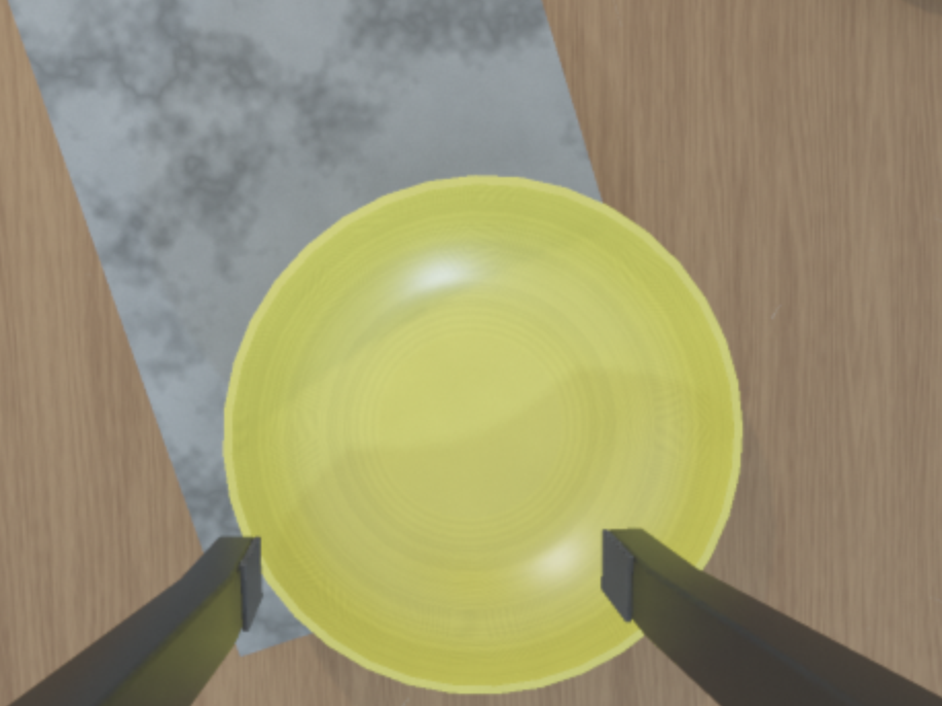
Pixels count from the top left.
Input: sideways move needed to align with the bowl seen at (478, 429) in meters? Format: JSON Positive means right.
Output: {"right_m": 0.029}
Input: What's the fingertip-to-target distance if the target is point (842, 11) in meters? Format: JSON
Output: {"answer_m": 0.300}
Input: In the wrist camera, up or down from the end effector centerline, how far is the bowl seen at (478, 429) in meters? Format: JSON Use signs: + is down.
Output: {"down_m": -0.004}
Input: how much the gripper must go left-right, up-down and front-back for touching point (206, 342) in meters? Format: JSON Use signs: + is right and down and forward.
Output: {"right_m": -0.083, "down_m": -0.040, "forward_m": 0.154}
